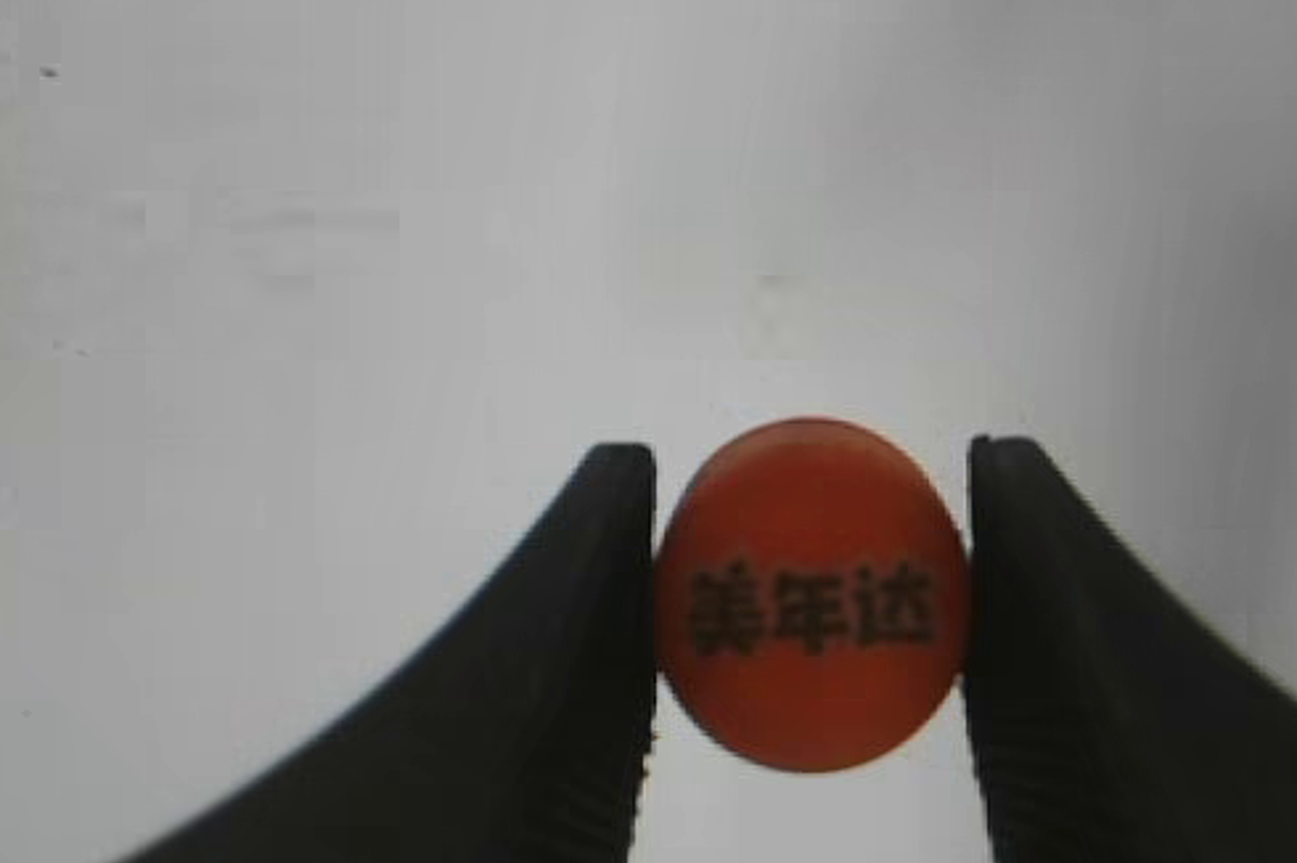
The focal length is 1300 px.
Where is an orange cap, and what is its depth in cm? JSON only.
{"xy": [813, 575], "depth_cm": 10.9}
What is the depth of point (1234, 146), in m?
0.259
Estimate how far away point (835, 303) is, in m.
0.265
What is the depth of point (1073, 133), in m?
0.261
